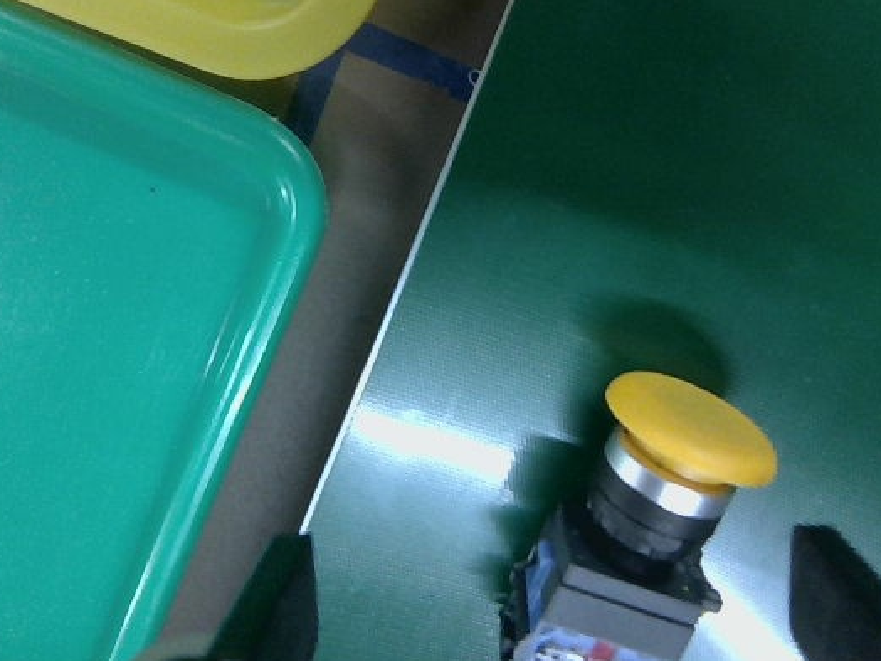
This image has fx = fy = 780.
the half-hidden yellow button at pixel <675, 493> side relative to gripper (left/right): Right
